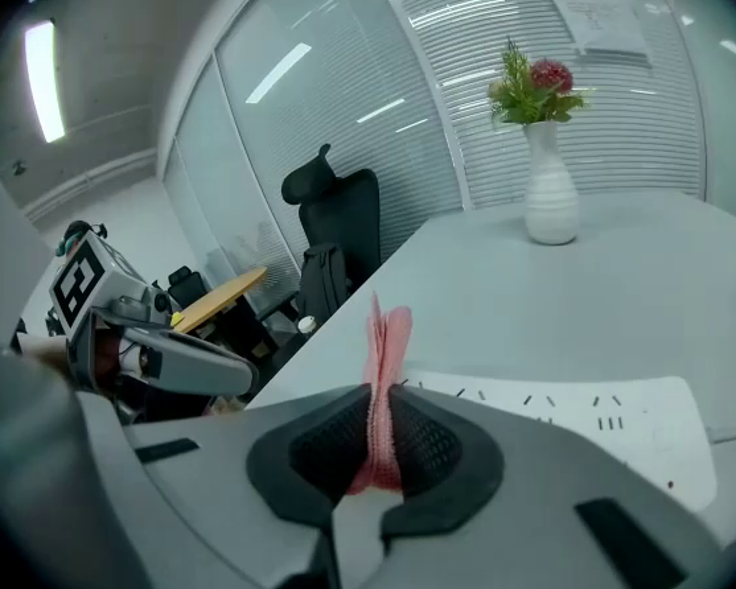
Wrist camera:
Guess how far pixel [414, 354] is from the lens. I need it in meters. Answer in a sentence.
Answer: The z-distance from the camera to pixel [414, 354] is 0.198 m.
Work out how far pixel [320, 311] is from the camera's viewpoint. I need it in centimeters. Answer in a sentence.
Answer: The z-distance from the camera to pixel [320, 311] is 80.0 cm.
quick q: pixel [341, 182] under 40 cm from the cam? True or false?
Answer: False.
